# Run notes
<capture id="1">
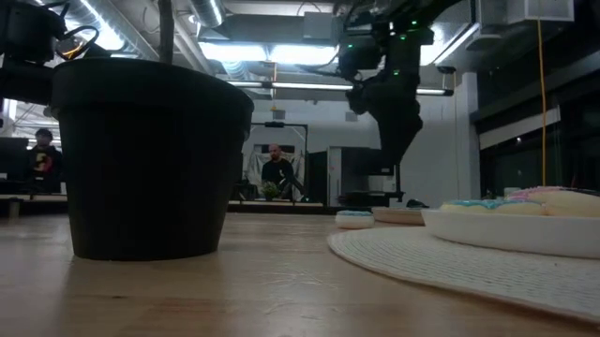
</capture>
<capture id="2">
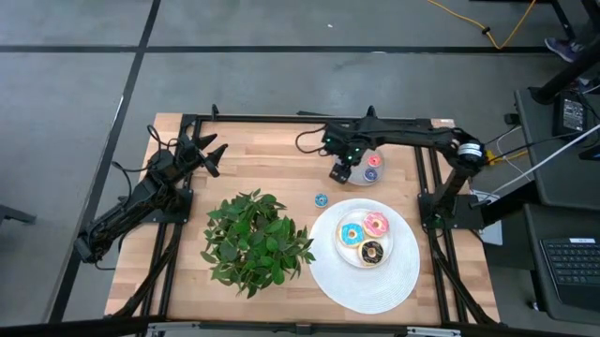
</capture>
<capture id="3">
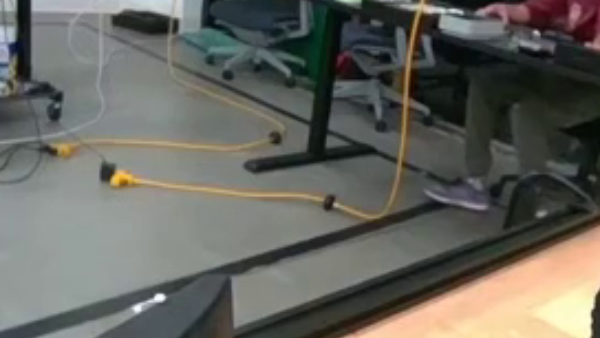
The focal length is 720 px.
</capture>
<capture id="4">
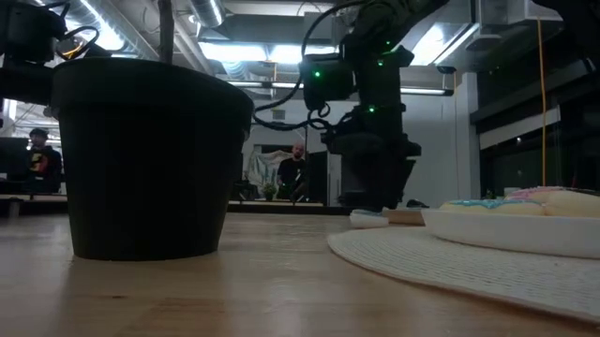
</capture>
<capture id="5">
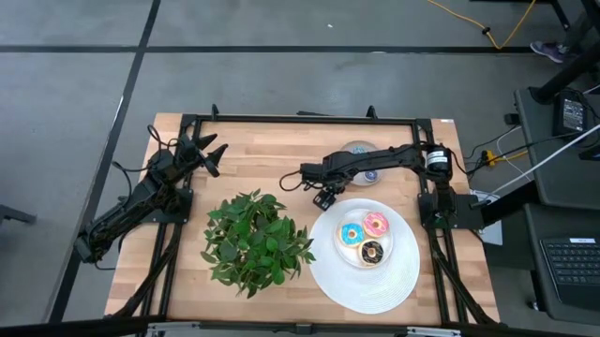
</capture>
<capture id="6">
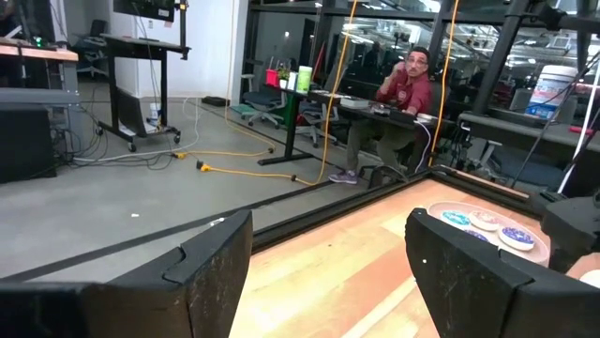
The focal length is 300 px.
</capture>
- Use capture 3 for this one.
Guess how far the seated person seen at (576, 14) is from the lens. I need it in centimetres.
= 217
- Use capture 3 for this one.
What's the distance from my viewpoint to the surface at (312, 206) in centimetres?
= 259
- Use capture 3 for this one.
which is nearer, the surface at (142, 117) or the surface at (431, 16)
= surface at (431, 16)
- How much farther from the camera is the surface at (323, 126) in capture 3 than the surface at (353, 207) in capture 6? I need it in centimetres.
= 250
